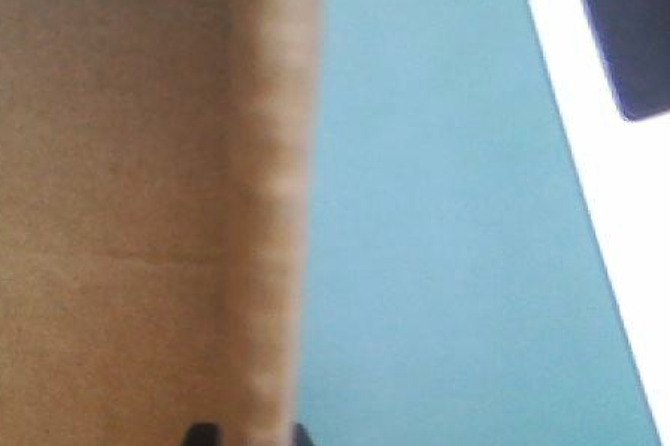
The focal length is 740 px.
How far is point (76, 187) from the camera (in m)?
0.159
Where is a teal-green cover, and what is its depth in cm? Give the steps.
Pixel: (473, 407)
Edges: (302, 384), (609, 290)
Size in the image = sqrt((609 - 302)^2 + (384 - 290)^2) = 321 px
Actual size: about 14.5 cm
Depth = focal length * actual size / size in the image = 740 * 14.5 / 321 = 33.4 cm
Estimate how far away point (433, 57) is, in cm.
34.7
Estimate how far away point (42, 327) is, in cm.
16.9
